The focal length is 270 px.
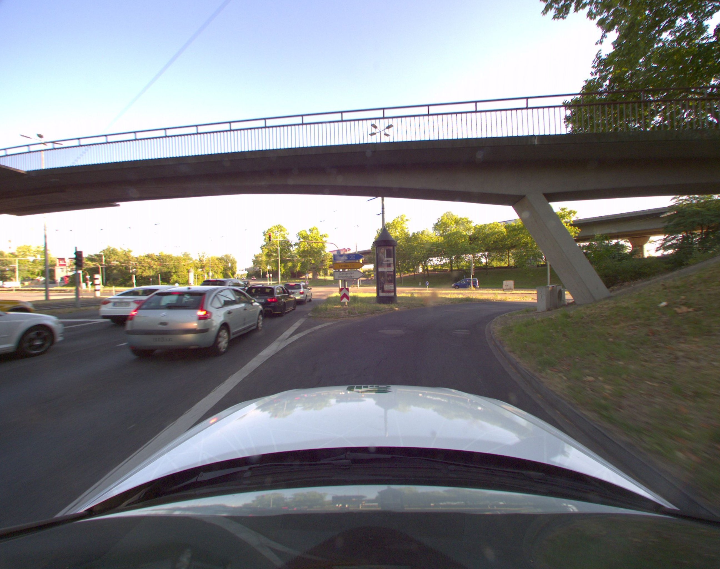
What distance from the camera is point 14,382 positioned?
442cm

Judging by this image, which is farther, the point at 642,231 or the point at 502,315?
the point at 642,231

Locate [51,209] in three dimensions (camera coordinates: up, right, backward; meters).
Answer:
(4.68, -20.12, -17.29)

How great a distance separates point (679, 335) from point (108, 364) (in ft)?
35.7

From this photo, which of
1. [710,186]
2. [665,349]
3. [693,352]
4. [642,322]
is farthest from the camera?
[710,186]

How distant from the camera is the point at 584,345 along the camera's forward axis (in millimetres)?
5445

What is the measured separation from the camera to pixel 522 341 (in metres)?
6.20

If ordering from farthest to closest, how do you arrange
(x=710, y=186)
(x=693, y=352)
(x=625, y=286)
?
(x=625, y=286) > (x=710, y=186) > (x=693, y=352)

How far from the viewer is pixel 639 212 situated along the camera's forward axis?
55.0m

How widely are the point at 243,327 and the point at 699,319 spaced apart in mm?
9910

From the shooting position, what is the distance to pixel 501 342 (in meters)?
6.64

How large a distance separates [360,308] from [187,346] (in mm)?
9771

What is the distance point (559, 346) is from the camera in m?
5.58

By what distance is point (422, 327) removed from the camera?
986 cm

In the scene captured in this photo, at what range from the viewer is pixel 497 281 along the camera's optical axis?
2418 inches

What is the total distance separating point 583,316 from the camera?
7.30m

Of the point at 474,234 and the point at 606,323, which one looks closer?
the point at 606,323

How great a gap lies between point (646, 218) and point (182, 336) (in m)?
82.8

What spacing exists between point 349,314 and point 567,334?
8055 mm

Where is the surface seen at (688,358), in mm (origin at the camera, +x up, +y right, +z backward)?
(-1149, 4997, -4164)

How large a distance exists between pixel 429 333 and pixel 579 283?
229 inches

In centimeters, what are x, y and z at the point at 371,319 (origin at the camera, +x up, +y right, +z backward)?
(-160, 29, -1180)

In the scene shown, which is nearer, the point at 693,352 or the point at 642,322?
the point at 693,352
